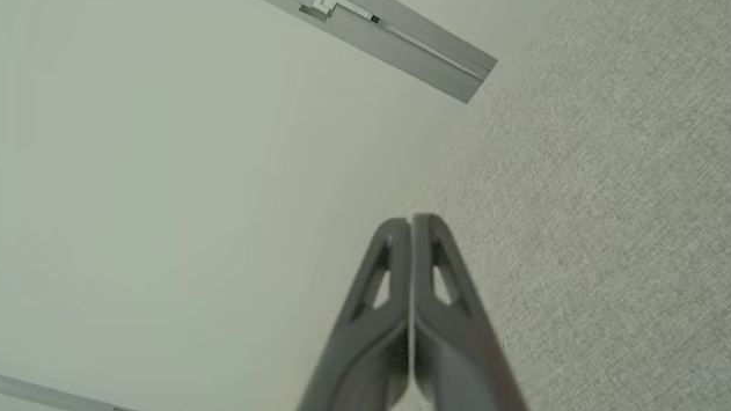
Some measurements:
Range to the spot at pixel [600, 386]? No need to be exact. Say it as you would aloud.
eight inches
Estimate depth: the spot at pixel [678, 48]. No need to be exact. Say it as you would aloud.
ten inches
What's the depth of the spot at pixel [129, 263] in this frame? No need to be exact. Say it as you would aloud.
thirty-nine inches
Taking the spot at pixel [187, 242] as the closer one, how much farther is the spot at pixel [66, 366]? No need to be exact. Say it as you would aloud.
eight inches
